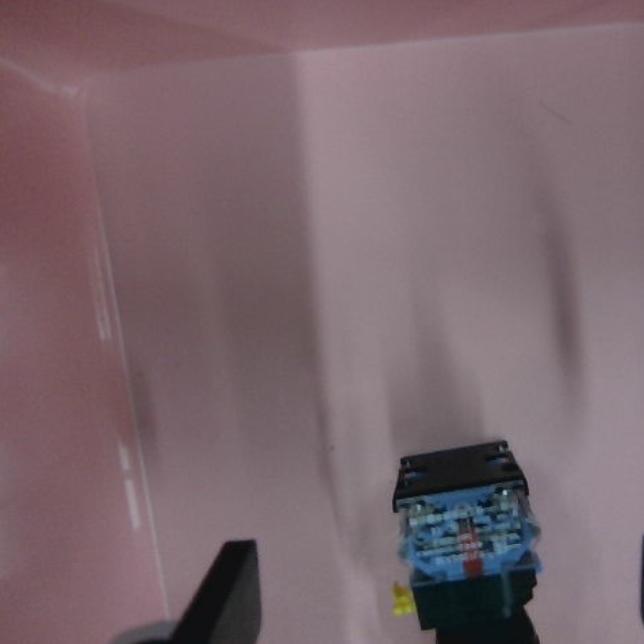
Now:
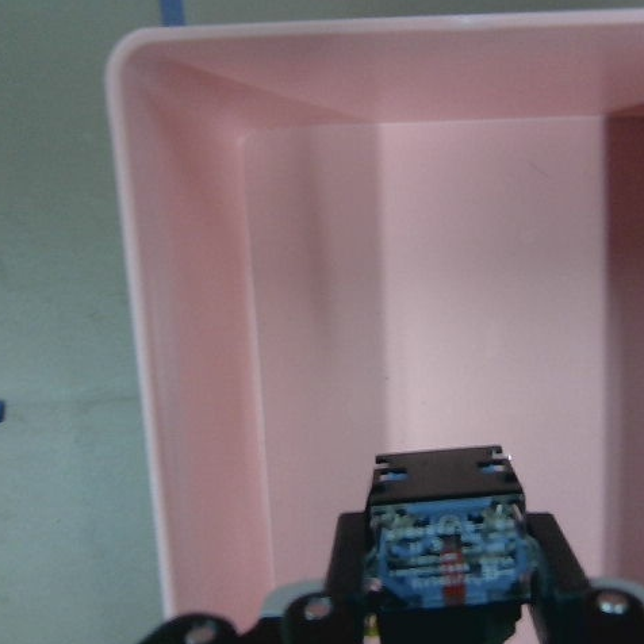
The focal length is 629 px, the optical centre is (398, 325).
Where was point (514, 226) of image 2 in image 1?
[522, 207]
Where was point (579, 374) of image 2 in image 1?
[629, 428]
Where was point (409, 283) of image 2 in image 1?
[361, 303]
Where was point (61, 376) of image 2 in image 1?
out of view
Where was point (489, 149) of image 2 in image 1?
[477, 85]
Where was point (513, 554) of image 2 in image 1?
moved
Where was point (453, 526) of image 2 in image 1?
moved
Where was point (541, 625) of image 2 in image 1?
on the gripper
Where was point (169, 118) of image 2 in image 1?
out of view
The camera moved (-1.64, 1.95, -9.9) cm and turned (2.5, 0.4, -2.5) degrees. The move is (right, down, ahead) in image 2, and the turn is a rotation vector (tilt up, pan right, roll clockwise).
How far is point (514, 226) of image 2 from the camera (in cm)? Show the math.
Match in image 1: (522, 207)
Lens distortion: small
With the camera's turn undone = (522, 207) rotated by (-2.5, -0.4, 2.5) degrees = (521, 241)
Parallax in y = 241 - 226 = 15 px
Pixels from centre = 241 - 325 = -84 px
Depth = (focal length * move down - pixels from centre * move ahead) / parallax = (629 * 1.95 - (-84) * (-9.9)) / 15 = (1226.55 - 831.6) / 15 = 394.95 / 15 = 26.3 cm
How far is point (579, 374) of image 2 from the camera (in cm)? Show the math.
Match in image 1: (629, 428)
Lens distortion: small
With the camera's turn undone = (629, 428) rotated by (-2.5, -0.4, 2.5) degrees = (621, 466)
Parallax in y = 466 - 374 = 92 px
Pixels from centre = 466 - 325 = 141 px
Depth = (focal length * move down - pixels from centre * move ahead) / parallax = (629 * 1.95 - 141 * (-9.9)) / 92 = (1226.55 - (-1395.9)) / 92 = 2622.45 / 92 = 28.5 cm
